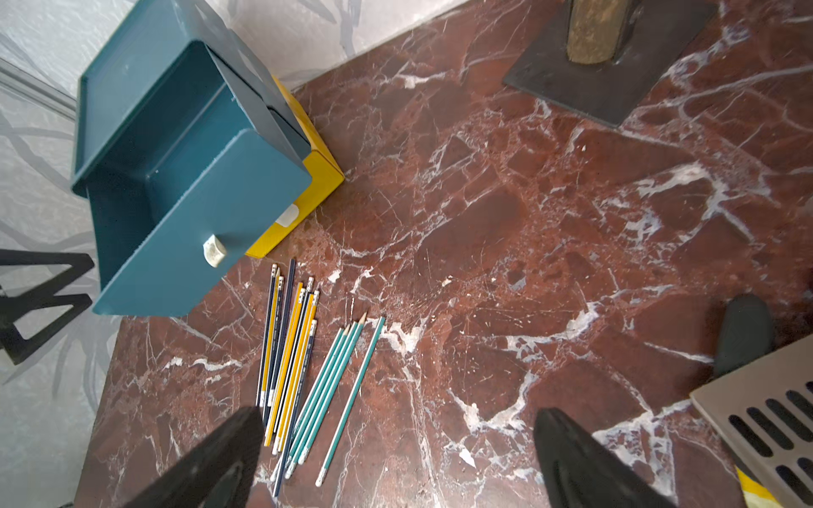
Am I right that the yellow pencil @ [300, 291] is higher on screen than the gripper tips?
yes
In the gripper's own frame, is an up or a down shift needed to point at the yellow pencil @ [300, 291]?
down
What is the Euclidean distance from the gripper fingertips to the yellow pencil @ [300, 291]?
13.4 inches
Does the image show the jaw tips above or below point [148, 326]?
below
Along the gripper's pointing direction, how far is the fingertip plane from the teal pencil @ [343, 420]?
6.0 inches
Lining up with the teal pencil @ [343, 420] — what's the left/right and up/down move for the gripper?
left: 2.5 inches, down: 8.6 inches
